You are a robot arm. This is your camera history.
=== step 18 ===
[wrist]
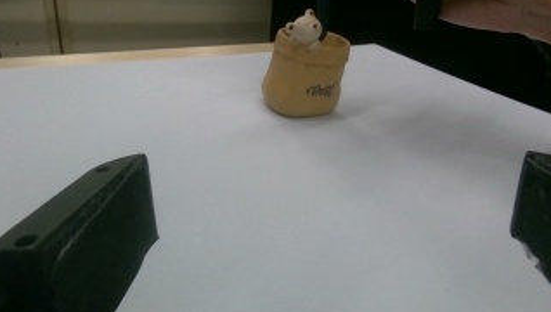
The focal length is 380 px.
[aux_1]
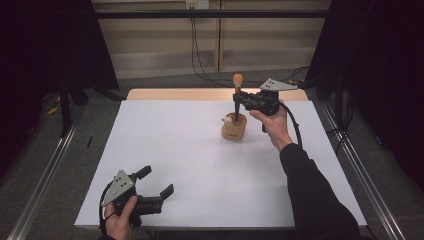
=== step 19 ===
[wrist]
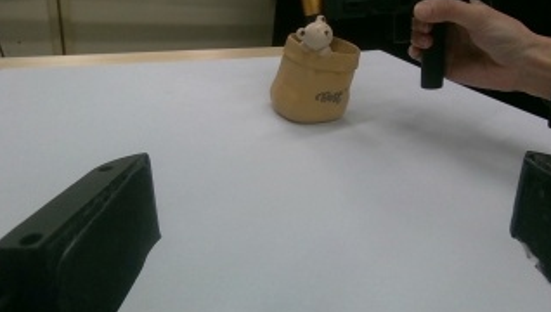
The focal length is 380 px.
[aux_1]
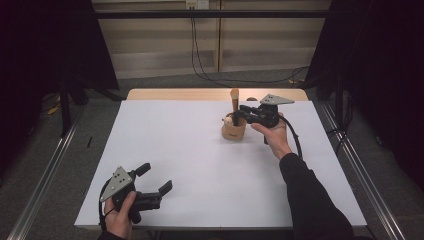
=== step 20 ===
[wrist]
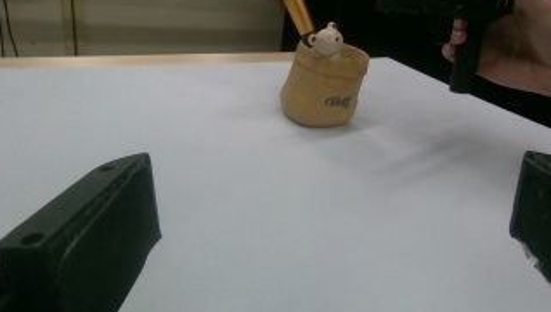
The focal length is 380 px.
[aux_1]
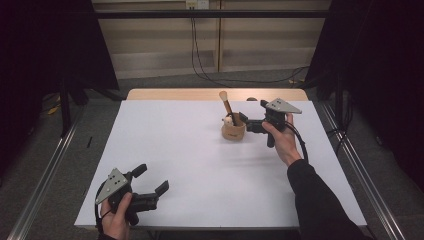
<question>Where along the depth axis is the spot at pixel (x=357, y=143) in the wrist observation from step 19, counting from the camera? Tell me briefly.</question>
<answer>363 mm from the camera.</answer>
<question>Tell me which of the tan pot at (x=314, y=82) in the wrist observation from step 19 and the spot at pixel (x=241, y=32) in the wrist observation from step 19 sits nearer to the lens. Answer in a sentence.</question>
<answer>The tan pot at (x=314, y=82) in the wrist observation from step 19 is closest.</answer>
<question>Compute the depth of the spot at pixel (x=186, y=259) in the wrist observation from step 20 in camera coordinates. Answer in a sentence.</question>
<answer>The camera is 212 mm from the spot at pixel (x=186, y=259) in the wrist observation from step 20.</answer>
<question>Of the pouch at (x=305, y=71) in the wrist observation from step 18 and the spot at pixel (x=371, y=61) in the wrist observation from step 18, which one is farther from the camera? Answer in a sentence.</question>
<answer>The spot at pixel (x=371, y=61) in the wrist observation from step 18 is deeper.</answer>
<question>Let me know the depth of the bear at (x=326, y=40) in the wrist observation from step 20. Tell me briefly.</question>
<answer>Roughly 339 mm from the viewpoint.</answer>
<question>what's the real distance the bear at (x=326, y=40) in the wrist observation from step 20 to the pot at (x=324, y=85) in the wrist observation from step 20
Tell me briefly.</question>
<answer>Approximately 45 mm.</answer>
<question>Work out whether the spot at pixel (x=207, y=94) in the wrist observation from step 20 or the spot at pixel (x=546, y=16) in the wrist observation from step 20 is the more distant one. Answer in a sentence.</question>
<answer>The more distant is the spot at pixel (x=207, y=94) in the wrist observation from step 20.</answer>
